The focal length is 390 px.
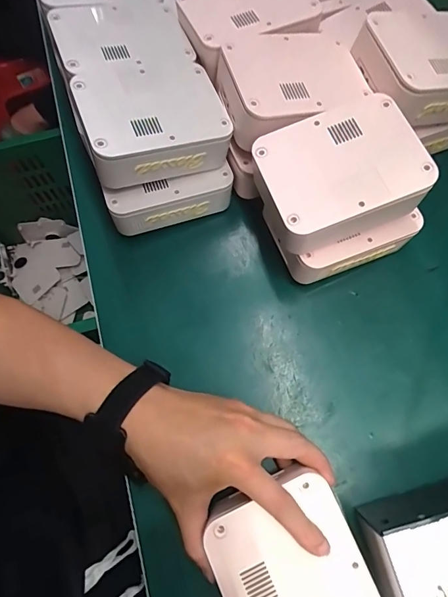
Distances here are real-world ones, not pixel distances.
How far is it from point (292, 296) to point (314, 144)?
147 millimetres

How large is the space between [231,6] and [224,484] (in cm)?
42.5

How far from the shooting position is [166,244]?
16.87 inches

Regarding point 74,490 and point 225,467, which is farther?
point 74,490

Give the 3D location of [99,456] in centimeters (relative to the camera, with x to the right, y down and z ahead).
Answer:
(-12.9, 16.3, 41.8)

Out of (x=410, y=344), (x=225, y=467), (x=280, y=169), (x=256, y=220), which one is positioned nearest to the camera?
(x=225, y=467)

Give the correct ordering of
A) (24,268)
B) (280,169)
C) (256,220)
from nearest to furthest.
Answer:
(280,169) → (256,220) → (24,268)

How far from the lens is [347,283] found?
391 mm

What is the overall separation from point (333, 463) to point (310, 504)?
6.7cm

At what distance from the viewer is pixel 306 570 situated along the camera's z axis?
278mm

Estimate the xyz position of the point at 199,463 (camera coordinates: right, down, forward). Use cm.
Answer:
(-1.6, 11.1, 27.1)

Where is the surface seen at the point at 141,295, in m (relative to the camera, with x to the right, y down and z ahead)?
(-0.092, -0.004, 0.439)

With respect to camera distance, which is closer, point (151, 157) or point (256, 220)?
point (151, 157)

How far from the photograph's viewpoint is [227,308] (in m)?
0.402

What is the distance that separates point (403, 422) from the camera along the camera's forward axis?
34.8 cm

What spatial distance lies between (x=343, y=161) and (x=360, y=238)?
2.87 inches

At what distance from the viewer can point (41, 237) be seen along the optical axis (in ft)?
3.771

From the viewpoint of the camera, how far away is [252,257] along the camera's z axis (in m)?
0.408

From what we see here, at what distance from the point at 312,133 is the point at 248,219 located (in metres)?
0.121

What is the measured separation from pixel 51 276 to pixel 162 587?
3.158ft

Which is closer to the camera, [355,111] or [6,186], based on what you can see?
[355,111]

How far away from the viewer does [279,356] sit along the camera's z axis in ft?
1.235

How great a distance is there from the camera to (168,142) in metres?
0.332
